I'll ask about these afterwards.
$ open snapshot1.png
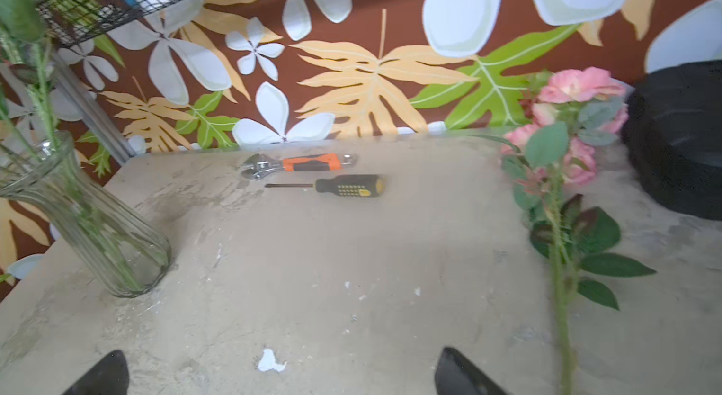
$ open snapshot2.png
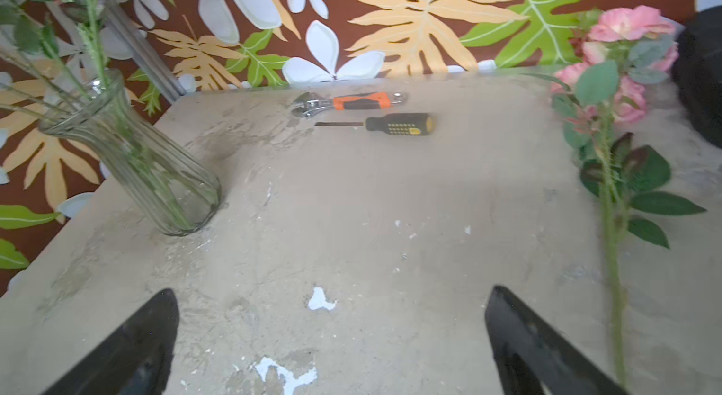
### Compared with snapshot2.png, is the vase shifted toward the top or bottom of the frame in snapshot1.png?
bottom

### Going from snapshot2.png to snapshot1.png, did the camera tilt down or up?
up

